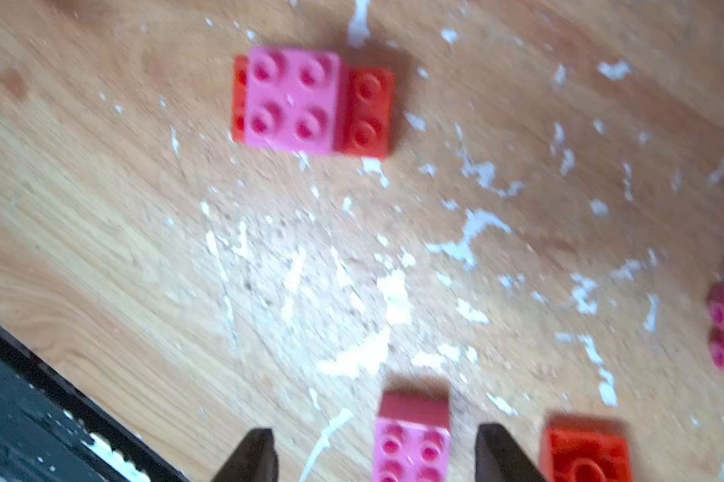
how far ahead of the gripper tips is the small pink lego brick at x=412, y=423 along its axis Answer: About 5 centimetres
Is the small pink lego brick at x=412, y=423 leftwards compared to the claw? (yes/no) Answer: No
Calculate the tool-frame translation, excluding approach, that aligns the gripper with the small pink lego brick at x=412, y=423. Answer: 2 centimetres right; 6 centimetres down
